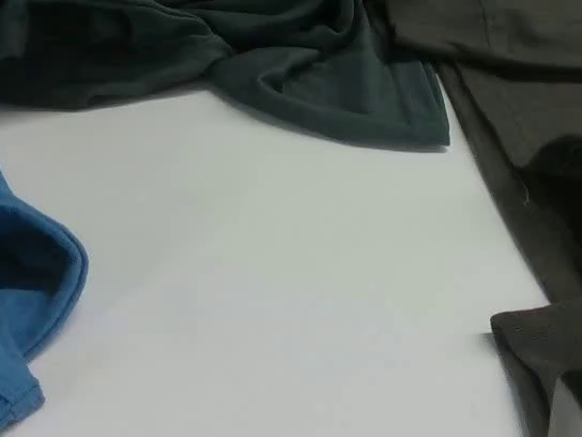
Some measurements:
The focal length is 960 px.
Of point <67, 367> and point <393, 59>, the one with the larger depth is point <393, 59>.
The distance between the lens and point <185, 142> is 47.9 centimetres.
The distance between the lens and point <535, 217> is 41.9 centimetres.
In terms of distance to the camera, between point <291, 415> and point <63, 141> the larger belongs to point <63, 141>.
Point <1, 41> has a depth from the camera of 48.3 centimetres.
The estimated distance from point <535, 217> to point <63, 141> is 23.1 centimetres.
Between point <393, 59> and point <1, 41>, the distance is 21.0 centimetres.
